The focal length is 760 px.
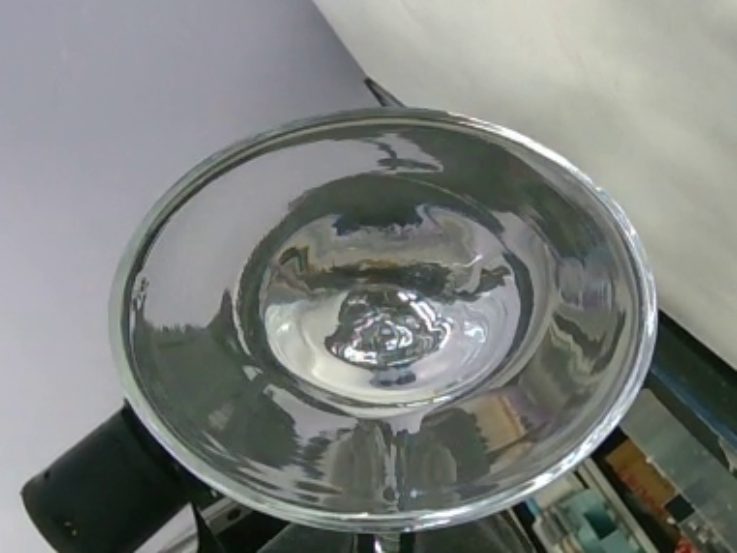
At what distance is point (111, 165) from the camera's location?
2.641 feet

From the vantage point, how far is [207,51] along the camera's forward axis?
30.78 inches

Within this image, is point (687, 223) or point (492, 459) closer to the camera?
point (492, 459)

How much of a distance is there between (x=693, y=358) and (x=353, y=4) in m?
0.300

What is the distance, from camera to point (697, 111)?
13.3 centimetres

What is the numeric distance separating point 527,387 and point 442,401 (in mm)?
13

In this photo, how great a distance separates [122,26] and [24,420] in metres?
0.453

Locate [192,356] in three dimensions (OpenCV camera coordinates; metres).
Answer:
(-0.027, 0.012, 0.118)

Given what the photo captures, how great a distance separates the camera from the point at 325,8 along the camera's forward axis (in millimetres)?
655

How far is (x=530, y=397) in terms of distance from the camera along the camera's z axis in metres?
0.111

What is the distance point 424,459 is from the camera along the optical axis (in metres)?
0.109

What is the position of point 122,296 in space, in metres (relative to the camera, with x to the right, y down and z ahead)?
(-0.036, 0.003, 0.117)

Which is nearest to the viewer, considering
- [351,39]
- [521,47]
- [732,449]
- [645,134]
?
[645,134]

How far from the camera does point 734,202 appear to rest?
14.4 cm

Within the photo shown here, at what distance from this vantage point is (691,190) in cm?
16.1

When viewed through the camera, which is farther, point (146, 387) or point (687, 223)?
point (687, 223)

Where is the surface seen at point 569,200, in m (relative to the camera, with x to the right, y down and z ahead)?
(0.031, -0.012, 0.117)

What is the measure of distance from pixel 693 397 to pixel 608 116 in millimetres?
197

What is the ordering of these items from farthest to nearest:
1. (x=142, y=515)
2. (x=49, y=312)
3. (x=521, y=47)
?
(x=49, y=312)
(x=142, y=515)
(x=521, y=47)

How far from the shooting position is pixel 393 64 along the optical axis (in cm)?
50.0

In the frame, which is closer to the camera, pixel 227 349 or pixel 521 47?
pixel 227 349

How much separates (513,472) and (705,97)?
0.239 ft
